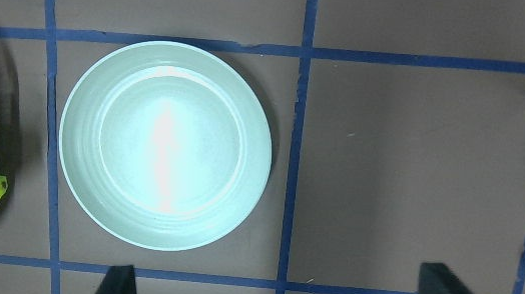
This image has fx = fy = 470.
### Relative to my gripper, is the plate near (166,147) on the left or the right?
Left.

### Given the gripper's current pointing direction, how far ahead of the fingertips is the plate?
0.295 m.

